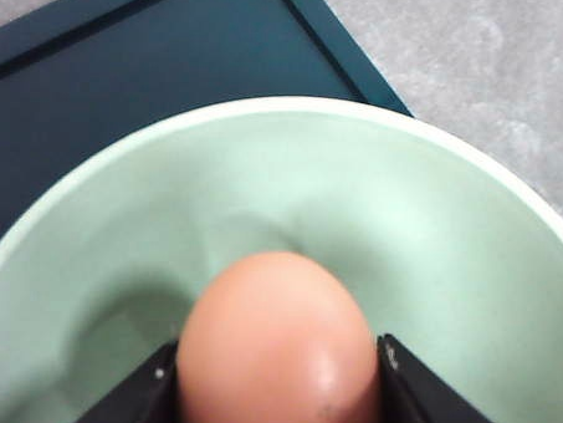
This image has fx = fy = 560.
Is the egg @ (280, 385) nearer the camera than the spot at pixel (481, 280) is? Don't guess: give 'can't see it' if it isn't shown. Yep
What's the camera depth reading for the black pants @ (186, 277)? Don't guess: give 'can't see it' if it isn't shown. can't see it
